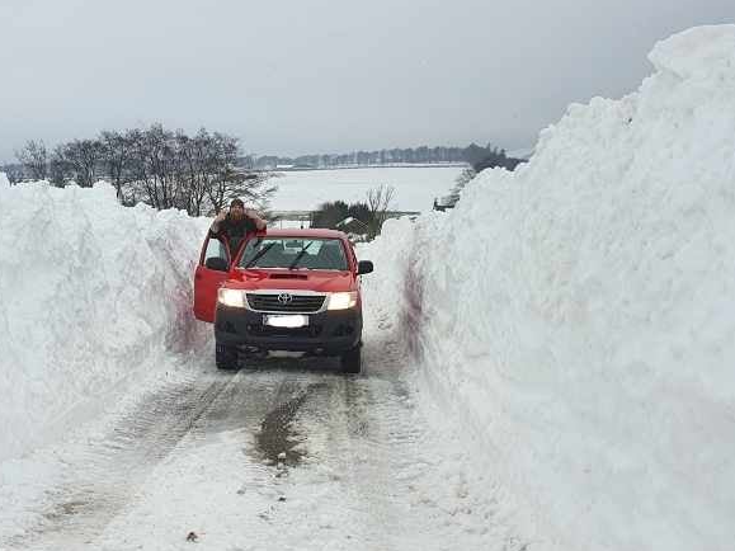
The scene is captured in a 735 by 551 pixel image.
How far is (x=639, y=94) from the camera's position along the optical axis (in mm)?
6020

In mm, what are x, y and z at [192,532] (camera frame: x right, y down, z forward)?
(-1117, 1636, 4691)

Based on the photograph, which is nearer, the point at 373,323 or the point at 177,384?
the point at 177,384

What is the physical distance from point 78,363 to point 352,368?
11.8ft

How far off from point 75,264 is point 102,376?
1.74 m

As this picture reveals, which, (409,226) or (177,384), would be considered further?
(409,226)

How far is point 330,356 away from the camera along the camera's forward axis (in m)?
10.3

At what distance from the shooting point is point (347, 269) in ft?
35.2

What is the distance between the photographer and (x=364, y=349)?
12.8 metres

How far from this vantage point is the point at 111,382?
844 cm

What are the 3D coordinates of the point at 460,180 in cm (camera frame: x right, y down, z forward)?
(846, -867, 7217)

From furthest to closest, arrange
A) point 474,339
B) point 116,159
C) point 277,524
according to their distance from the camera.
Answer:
point 116,159, point 474,339, point 277,524

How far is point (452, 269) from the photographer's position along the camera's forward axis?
400 inches

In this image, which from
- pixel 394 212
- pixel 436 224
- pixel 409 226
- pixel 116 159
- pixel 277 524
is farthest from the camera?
pixel 394 212

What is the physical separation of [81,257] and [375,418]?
4549 millimetres

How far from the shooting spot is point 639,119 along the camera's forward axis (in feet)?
19.1

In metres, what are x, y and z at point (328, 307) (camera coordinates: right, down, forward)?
(-0.52, 0.42, 9.75)

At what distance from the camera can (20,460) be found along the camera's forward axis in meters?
5.92

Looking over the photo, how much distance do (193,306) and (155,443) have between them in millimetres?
5880

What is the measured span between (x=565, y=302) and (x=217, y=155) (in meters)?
55.8

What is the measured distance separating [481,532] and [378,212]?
203 ft

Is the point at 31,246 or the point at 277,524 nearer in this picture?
the point at 277,524

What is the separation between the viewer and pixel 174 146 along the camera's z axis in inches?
2343
